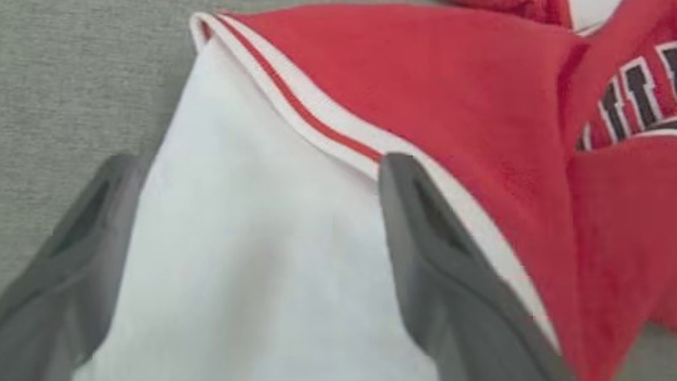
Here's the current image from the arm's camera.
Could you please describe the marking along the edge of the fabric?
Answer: The edge has a white ribbed band with a thin red stripe running along it.
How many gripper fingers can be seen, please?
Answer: Two gripper fingers.
Which has the larger depth value, the garment at pixel (492, 102) or pixel (238, 344)?
Answer: The garment at pixel (492, 102)
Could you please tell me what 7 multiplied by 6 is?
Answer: 7 multiplied by 6 is 42.
Quick one: depth of the point at pixel (253, 327) in centimetres? A rough figure will do. Spell it out.
Answer: Fifteen centimetres
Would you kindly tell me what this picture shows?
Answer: A gripper with two dark grey fingers is positioned over a piece of red and white clothing lying on a grey surface.
